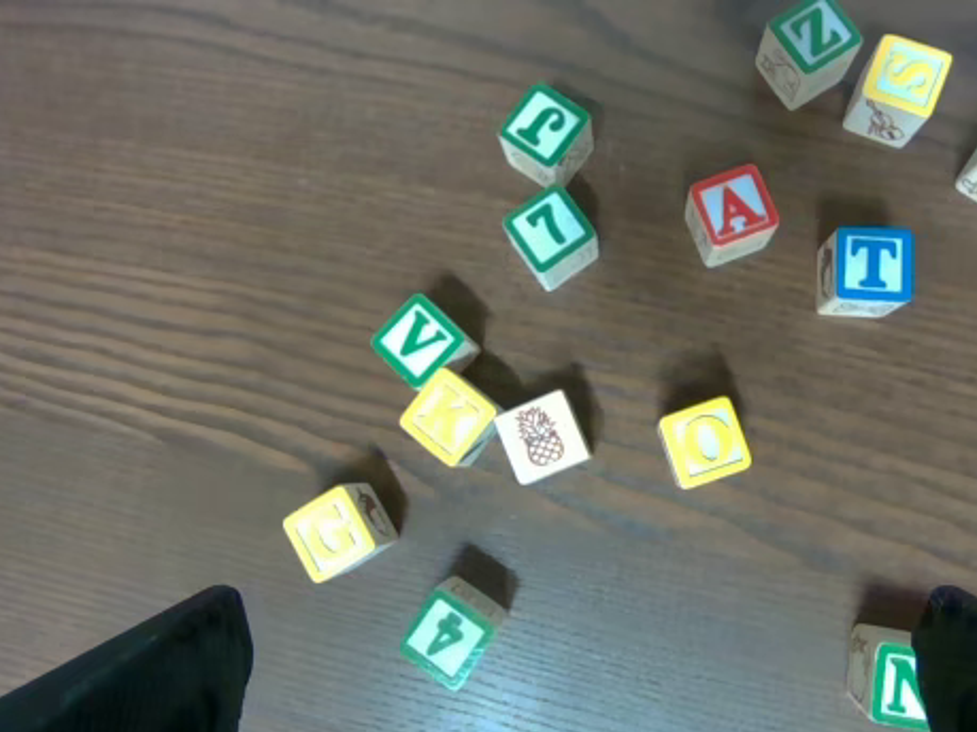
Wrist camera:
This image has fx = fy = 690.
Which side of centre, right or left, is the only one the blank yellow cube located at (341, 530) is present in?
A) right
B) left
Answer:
B
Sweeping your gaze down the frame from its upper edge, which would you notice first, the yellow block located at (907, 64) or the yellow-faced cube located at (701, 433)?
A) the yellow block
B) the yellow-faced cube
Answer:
A
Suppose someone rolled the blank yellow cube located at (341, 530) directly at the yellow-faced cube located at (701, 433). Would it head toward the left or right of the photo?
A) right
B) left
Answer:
A
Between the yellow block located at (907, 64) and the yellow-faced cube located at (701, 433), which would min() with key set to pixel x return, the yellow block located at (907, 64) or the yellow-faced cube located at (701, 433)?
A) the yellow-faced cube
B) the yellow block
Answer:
A
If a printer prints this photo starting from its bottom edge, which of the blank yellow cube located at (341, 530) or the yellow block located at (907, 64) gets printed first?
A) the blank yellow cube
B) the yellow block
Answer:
A
